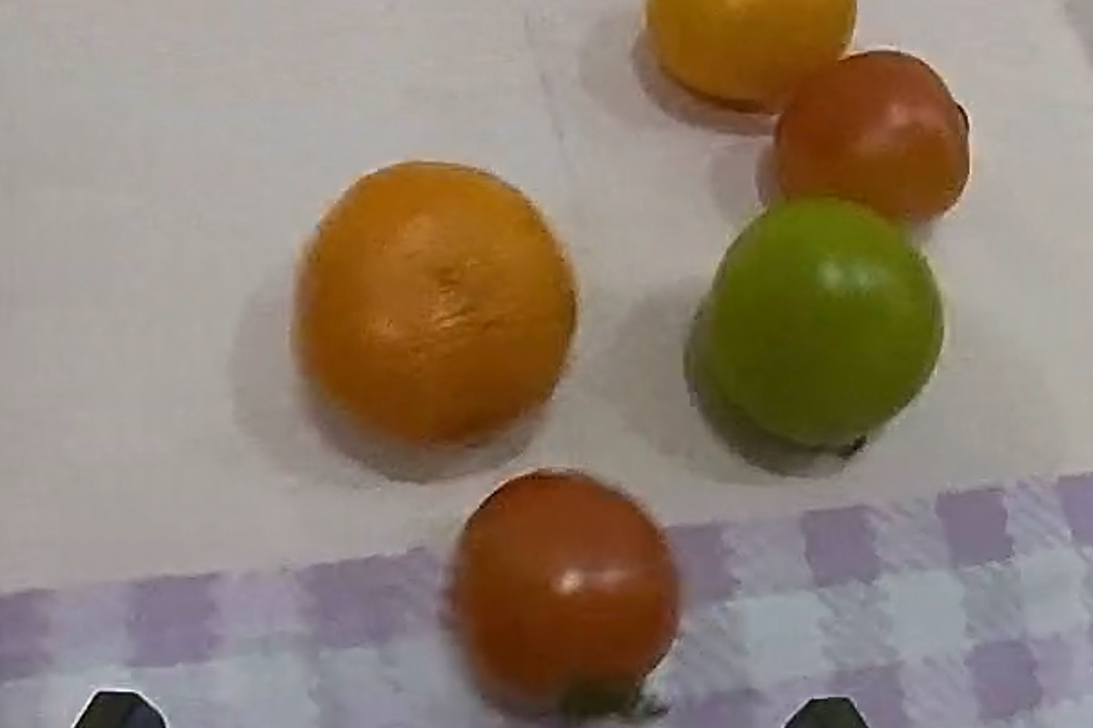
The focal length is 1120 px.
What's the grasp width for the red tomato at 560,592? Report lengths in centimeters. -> approx. 2.9 centimeters
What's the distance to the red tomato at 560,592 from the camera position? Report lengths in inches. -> approx. 5.3 inches
